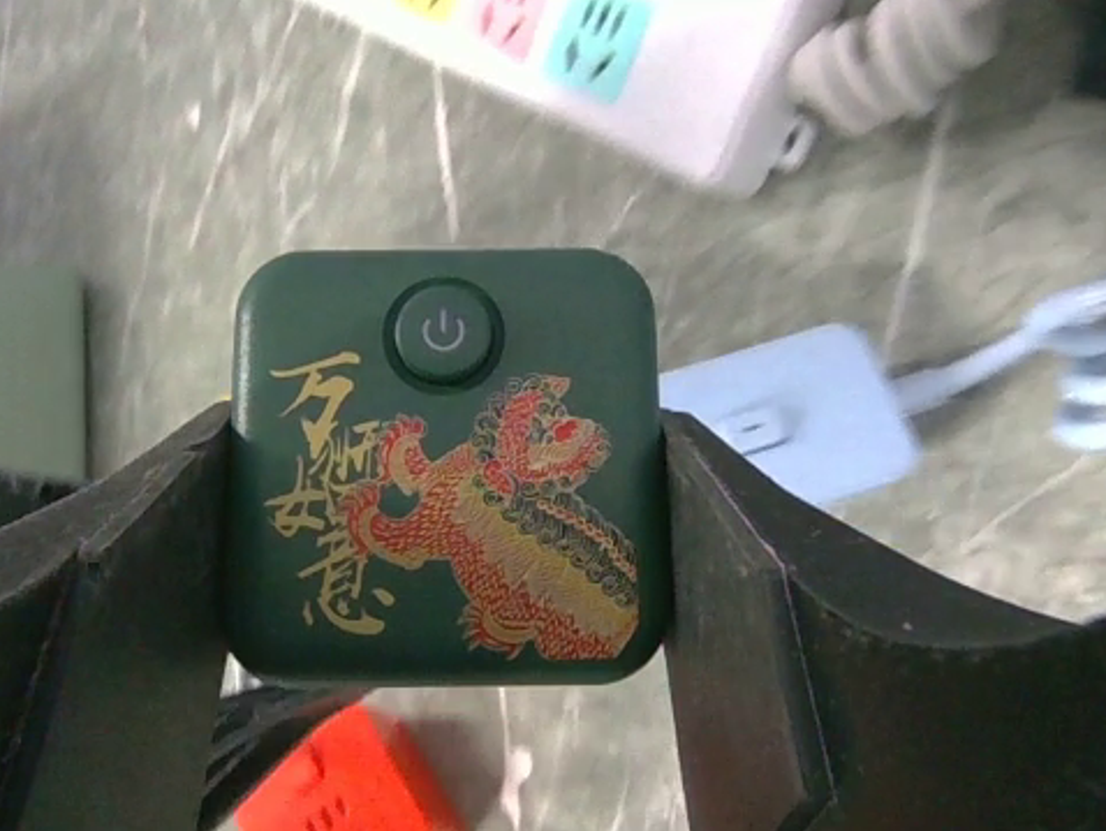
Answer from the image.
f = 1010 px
If the arm picks up the light-blue power strip at (794, 394) and sets it down on the dark green cube plug at (447, 515), is its sideways motion in the image leftward?
Answer: yes
Assuming identical actual sizes, which would cover more pixels: the dark green cube plug at (447, 515) or the light-blue power strip at (794, 394)?
Answer: the dark green cube plug
If you rotated the image a full 360 degrees, which side of the light-blue power strip at (794, 394) would the dark green cube plug at (447, 515) be on, left or right?
Answer: left
Suppose a sound pulse were emitted from the camera. Which would it hit sooner, the light-blue power strip at (794, 394) or the dark green cube plug at (447, 515)?
Answer: the dark green cube plug
